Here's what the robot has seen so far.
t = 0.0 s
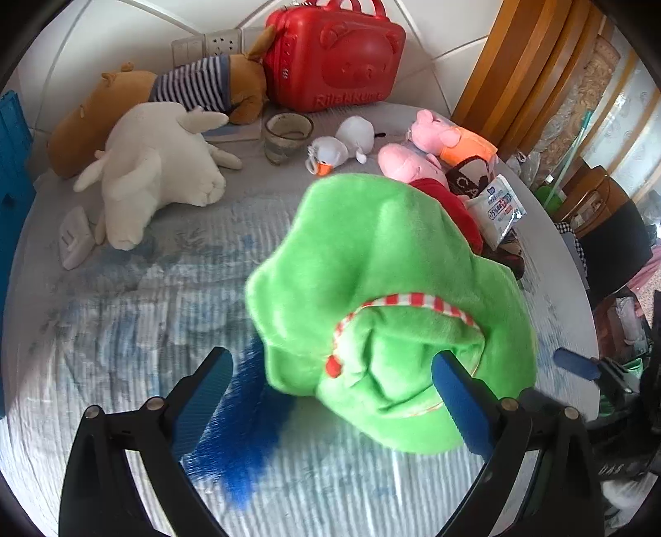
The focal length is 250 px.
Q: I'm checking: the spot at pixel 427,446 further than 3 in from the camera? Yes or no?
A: Yes
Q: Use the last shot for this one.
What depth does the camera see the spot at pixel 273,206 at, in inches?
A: About 12.2 in
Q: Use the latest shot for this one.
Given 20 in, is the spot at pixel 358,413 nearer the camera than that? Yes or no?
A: Yes
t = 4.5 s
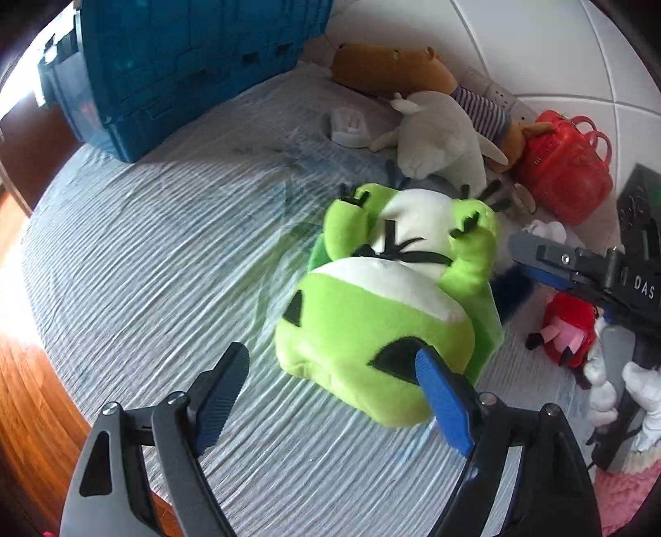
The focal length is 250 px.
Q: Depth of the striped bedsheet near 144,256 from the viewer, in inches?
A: About 9.1 in
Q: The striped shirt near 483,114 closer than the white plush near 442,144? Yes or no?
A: No
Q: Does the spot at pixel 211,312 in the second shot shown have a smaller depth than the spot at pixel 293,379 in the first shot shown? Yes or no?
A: No
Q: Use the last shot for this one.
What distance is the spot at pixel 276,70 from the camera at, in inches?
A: About 17.1 in
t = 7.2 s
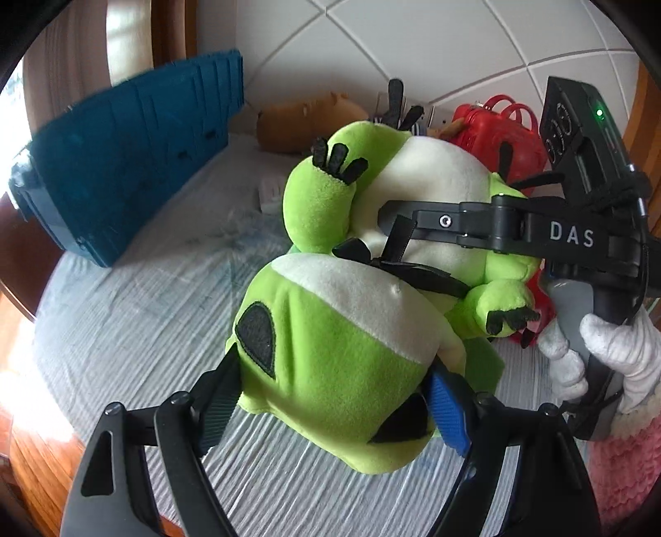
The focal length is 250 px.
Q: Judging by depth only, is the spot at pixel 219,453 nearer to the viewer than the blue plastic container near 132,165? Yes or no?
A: Yes
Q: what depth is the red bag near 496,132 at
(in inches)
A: About 16.0 in
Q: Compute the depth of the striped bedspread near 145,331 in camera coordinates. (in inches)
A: About 11.5 in
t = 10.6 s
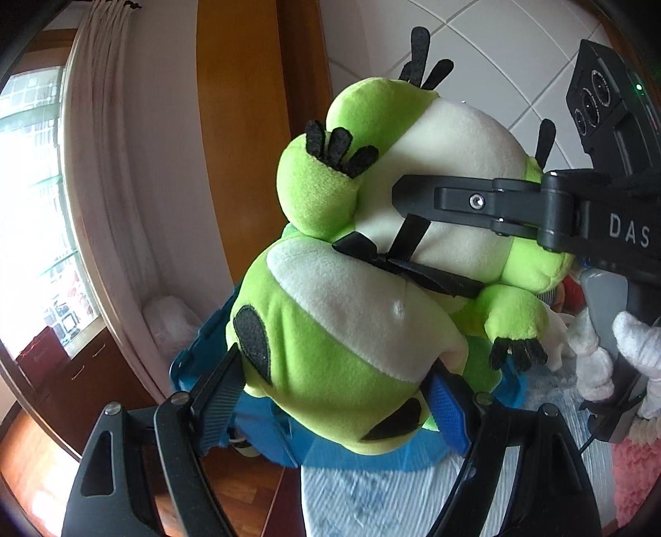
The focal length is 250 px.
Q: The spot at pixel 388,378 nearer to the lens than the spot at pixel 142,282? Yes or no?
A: Yes
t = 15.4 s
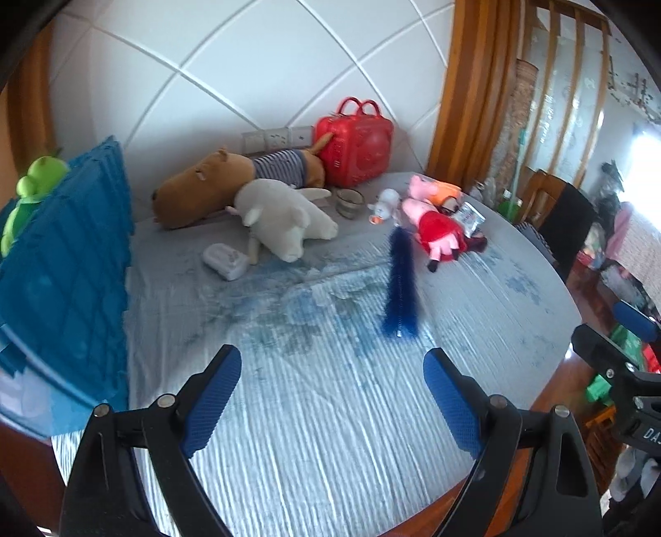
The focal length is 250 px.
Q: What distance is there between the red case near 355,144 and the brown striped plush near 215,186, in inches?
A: About 16.2 in
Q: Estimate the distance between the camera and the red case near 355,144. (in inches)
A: About 26.4 in
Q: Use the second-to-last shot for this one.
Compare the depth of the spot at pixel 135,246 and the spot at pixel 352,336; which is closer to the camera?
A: The spot at pixel 352,336
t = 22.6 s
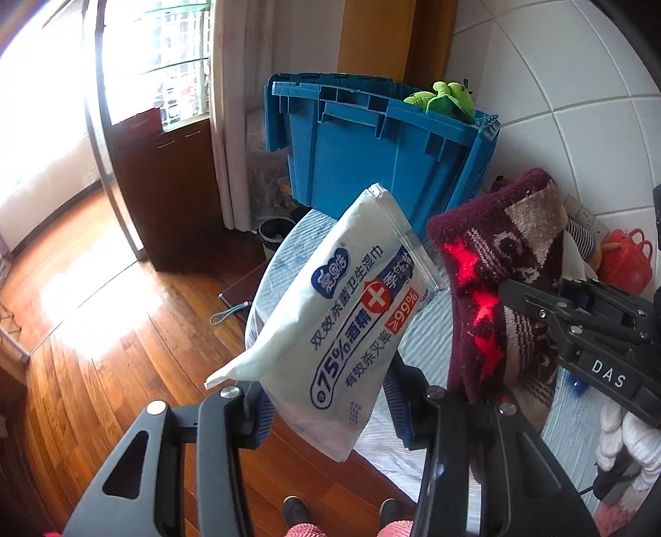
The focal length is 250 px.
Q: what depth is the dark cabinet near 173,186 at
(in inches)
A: About 46.4 in
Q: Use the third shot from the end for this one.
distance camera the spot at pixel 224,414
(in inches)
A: About 3.2 in
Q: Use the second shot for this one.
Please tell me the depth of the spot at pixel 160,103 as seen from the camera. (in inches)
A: About 8.6 in
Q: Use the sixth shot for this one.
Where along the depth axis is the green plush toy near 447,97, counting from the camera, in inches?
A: About 16.1 in
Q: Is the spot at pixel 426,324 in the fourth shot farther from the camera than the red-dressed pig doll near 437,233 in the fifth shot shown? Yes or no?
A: No
